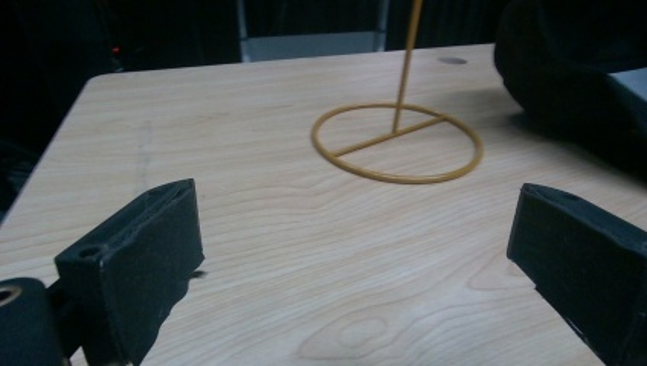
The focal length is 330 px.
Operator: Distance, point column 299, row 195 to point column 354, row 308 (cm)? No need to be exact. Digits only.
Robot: 10
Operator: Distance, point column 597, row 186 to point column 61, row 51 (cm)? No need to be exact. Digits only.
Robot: 149
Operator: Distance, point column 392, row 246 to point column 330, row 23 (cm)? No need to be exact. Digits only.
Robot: 211
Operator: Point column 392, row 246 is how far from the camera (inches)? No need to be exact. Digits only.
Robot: 8
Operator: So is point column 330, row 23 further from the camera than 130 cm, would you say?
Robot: Yes.
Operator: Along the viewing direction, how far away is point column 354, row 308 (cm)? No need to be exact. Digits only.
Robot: 17
